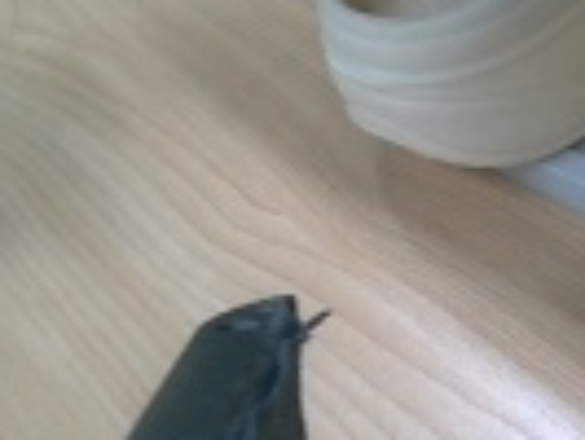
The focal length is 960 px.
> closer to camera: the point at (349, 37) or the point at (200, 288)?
That would be the point at (349, 37).
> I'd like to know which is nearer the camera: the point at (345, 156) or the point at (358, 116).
The point at (358, 116) is closer.
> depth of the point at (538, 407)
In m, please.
I'd say 0.226 m.
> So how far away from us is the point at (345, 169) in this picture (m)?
Roughly 0.314 m.
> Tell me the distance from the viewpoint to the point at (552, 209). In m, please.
Looks like 0.268 m.
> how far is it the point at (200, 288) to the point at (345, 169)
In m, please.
I get 0.060 m.
